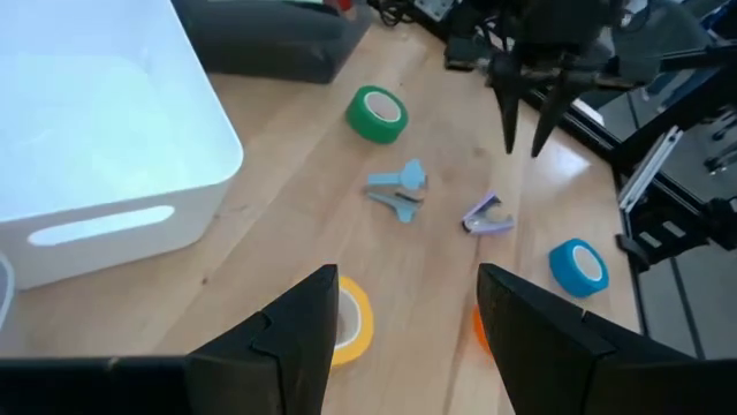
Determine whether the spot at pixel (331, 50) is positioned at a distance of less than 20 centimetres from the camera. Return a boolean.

false

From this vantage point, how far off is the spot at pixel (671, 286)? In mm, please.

2258

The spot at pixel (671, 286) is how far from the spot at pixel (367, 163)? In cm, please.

268.7

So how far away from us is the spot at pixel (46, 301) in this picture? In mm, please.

197

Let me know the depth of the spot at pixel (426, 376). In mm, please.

274

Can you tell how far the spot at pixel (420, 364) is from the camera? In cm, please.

27.7

